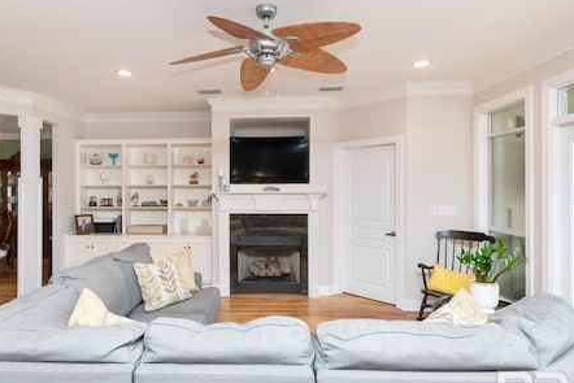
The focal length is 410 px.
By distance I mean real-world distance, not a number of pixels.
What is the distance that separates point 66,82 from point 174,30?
1.99 m

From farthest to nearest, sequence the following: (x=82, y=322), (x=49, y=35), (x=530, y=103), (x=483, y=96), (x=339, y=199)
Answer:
(x=339, y=199) → (x=483, y=96) → (x=530, y=103) → (x=49, y=35) → (x=82, y=322)

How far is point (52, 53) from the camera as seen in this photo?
336cm

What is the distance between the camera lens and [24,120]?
15.1 feet

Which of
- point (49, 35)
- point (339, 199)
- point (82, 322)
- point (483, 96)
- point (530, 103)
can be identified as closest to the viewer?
point (82, 322)

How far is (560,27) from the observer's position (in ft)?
10.7

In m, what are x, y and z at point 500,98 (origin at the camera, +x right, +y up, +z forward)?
(2.06, 0.91, 4.25)

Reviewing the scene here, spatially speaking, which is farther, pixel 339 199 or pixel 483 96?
pixel 339 199

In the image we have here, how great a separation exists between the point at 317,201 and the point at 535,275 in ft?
7.85

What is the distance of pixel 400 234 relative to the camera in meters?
4.81

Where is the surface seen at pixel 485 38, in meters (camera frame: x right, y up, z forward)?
(1.54, 1.20, 3.43)

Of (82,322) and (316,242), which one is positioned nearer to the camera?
(82,322)

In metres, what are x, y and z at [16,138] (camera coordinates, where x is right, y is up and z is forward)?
(-5.21, 1.03, 7.37)

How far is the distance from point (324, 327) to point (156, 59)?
294 cm

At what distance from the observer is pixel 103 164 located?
19.4 ft

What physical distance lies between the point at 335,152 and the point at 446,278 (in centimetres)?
212

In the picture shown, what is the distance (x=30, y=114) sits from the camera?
462 cm

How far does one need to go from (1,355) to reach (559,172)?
394 centimetres

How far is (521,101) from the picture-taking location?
13.4ft

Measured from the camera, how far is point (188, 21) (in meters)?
2.84

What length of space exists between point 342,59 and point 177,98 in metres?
2.28

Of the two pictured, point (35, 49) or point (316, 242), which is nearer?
point (35, 49)

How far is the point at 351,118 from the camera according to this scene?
5.31 meters
